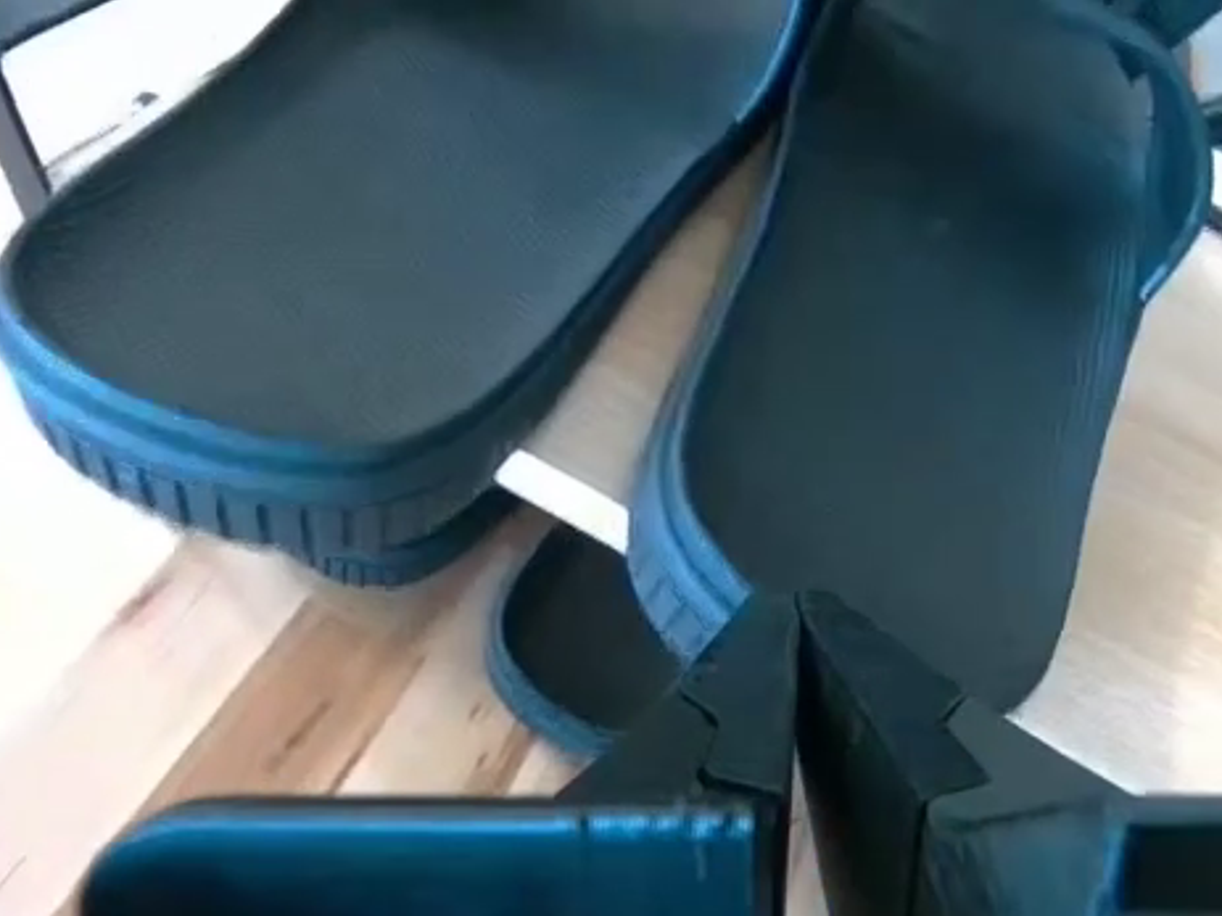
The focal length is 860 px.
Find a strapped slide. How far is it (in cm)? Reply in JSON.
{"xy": [872, 450], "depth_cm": 17.5}
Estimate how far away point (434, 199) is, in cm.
18.1
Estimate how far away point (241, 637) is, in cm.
27.2
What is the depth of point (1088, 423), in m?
0.196
